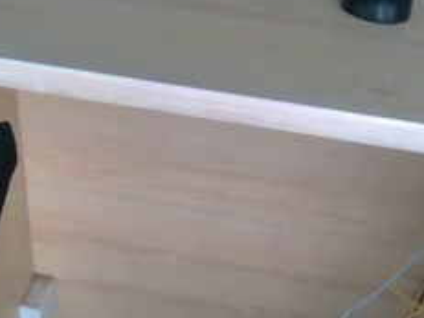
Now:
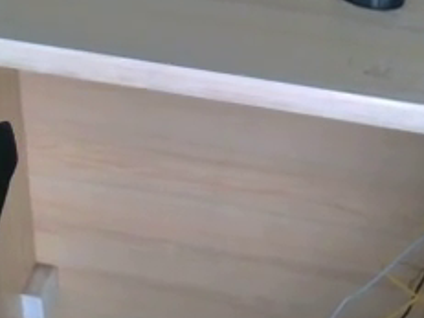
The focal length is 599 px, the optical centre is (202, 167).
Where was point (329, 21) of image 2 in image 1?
[333, 36]
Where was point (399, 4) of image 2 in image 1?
[404, 18]
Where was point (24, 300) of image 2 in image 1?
[22, 312]
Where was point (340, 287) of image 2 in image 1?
[343, 298]
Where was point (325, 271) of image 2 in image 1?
[328, 281]
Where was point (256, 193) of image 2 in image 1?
[257, 204]
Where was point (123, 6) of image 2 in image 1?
[121, 21]
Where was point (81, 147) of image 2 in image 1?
[80, 158]
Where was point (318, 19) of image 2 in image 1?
[322, 33]
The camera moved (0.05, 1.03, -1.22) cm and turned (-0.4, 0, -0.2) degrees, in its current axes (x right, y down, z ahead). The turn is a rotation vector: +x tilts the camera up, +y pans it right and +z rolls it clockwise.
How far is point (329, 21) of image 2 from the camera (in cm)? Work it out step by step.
In image 1: (333, 36)
Lens distortion: small
With the camera's turn undone = (333, 36) rotated by (0.4, 0, 0.2) degrees = (334, 32)
Parallax in y = 32 − 21 = 11 px
Pixels from centre = 32 − 167 = -135 px
Depth = (focal length × move down − pixels from centre × move ahead) / parallax = (599 × 1.03 − (-135) × (-1.22)) / 11 = (616.97 − 164.7) / 11 = 452.27 / 11 = 41.1 cm
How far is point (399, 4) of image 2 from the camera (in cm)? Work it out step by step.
In image 1: (404, 18)
Lens distortion: small
With the camera's turn undone = (404, 18) rotated by (0.4, 0, 0.2) degrees = (405, 14)
Parallax in y = 14 − 4 = 10 px
Pixels from centre = 14 − 167 = -153 px
Depth = (focal length × move down − pixels from centre × move ahead) / parallax = (599 × 1.03 − (-153) × (-1.22)) / 10 = (616.97 − 186.66) / 10 = 430.31 / 10 = 43.0 cm
